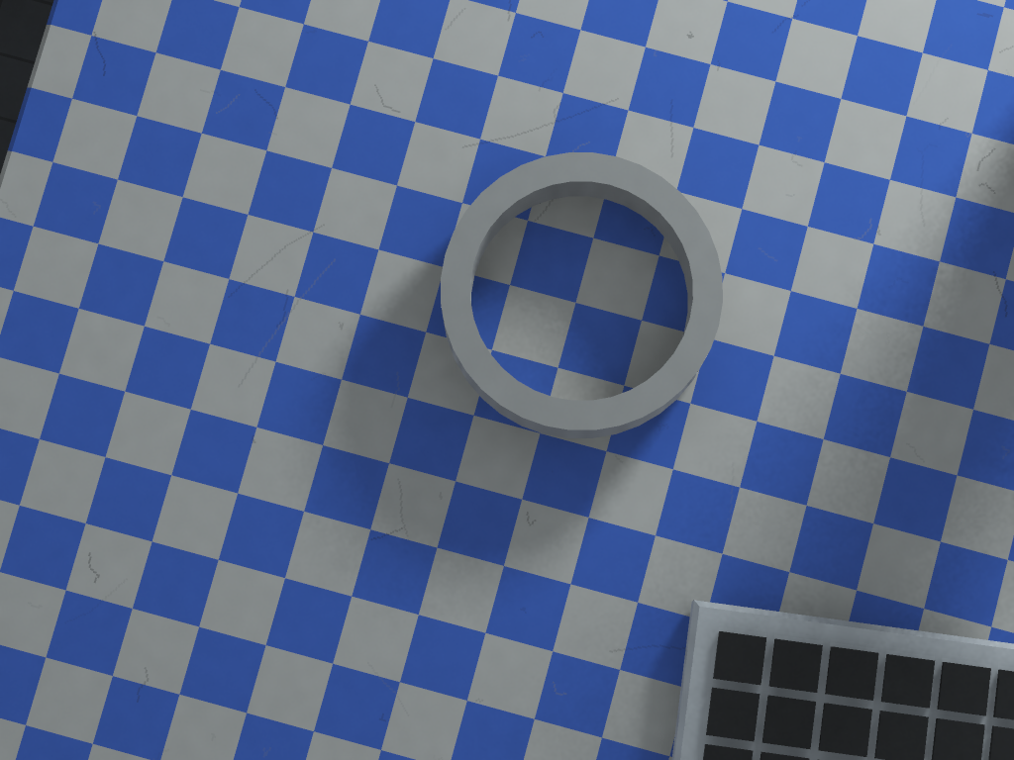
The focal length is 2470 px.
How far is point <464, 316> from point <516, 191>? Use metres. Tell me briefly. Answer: I get 0.047 meters.
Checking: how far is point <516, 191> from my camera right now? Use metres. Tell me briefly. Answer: Somewhere near 0.846 meters.
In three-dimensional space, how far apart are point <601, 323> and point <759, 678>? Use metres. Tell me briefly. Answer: It's about 0.135 meters.
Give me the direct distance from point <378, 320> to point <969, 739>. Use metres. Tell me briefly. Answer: About 0.248 meters.
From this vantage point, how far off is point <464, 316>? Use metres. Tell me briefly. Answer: Approximately 0.840 meters.
